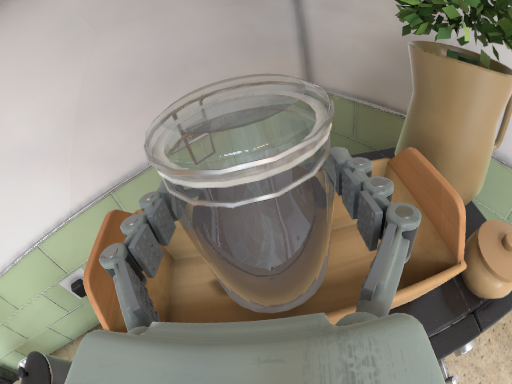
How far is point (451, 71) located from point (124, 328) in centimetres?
36.2

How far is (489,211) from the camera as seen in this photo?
11.98 inches

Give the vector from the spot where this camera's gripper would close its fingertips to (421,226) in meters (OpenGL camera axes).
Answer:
(0.156, -0.038, -0.032)

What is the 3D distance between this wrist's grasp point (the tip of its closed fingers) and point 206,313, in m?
0.163

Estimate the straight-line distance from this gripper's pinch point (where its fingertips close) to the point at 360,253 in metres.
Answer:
0.170

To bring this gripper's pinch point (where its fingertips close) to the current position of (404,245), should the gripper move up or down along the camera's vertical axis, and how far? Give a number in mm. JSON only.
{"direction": "down", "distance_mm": 26}

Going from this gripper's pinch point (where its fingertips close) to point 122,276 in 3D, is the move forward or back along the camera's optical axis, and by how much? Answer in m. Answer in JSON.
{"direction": "back", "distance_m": 0.070}

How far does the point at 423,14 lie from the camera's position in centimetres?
12.9

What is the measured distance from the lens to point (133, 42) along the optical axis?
0.298 metres

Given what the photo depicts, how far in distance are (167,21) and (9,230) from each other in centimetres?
48.7

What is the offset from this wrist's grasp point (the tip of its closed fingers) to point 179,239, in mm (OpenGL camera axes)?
(-90, -63, -120)

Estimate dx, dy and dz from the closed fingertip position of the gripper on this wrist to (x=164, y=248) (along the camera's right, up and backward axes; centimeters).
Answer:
(-11.2, -7.7, -12.5)

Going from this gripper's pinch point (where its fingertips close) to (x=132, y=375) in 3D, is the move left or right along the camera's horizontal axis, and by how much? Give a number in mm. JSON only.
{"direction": "left", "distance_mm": 23}

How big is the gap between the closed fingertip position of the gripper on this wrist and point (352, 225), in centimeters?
17.9

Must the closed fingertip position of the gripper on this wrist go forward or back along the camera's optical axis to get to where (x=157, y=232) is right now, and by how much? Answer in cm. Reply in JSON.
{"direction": "back", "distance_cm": 2.9}

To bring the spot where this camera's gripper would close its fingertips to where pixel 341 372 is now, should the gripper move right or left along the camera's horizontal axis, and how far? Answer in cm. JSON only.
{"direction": "right", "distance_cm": 1.6}

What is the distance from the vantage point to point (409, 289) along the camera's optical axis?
13.0 centimetres

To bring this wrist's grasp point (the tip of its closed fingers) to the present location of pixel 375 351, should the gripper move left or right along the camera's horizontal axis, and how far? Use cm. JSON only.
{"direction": "right", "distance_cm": 2.3}

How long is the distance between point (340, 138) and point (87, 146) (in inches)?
22.49

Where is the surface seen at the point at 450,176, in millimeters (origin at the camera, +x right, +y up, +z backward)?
(206, 16, -191)
